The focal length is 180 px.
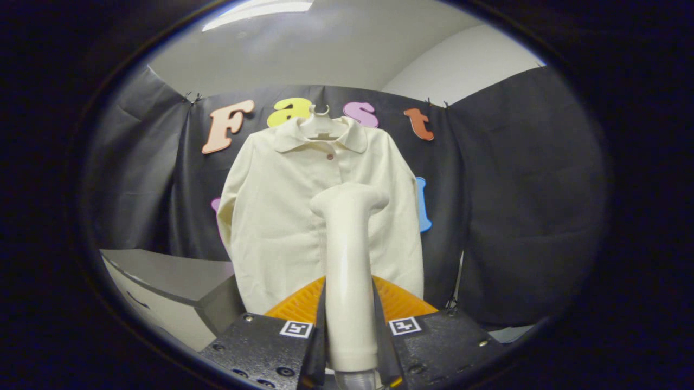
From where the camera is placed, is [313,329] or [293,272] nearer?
[313,329]

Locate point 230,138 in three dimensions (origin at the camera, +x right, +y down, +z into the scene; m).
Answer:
(-0.554, -0.337, 0.631)

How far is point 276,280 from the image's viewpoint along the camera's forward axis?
0.276 meters

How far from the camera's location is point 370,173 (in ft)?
1.321

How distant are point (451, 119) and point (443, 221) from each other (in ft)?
2.967

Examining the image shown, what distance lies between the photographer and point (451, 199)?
0.861m

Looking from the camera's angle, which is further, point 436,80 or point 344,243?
point 436,80

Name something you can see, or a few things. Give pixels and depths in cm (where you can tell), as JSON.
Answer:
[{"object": "white garment steamer", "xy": [347, 260], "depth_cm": 12.1}, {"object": "cream collared shirt", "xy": [271, 216], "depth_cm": 30.8}, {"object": "white hanger", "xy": [320, 116]}]

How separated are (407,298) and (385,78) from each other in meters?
2.786

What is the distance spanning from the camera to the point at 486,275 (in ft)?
2.331

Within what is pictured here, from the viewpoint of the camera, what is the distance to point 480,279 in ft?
2.442

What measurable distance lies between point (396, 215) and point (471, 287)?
948 millimetres

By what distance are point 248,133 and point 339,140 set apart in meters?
0.560

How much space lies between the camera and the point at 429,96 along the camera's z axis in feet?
4.335

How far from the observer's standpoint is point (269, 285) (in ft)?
0.879

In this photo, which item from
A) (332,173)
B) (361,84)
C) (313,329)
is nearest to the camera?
(313,329)

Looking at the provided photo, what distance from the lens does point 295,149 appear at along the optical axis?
361mm

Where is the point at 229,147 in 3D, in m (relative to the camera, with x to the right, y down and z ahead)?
(-0.548, -0.281, 0.626)
